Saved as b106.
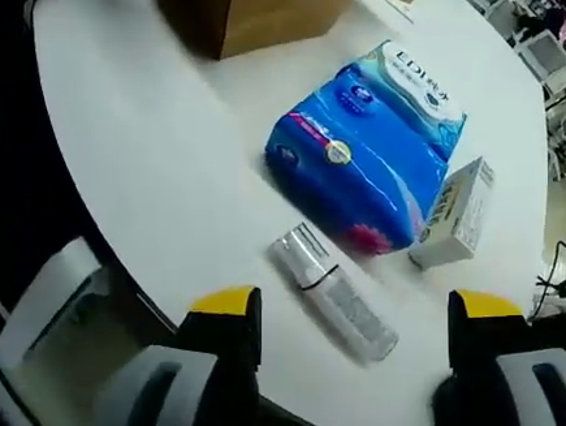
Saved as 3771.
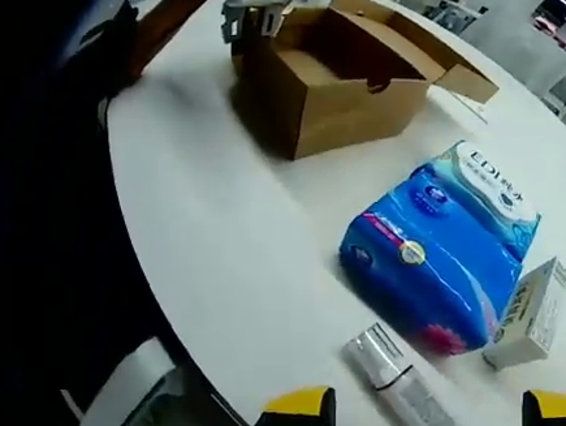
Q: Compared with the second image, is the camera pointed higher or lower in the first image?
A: lower
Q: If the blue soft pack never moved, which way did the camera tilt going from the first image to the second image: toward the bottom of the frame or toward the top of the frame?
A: toward the top of the frame
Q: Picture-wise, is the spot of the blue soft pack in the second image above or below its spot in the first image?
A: below
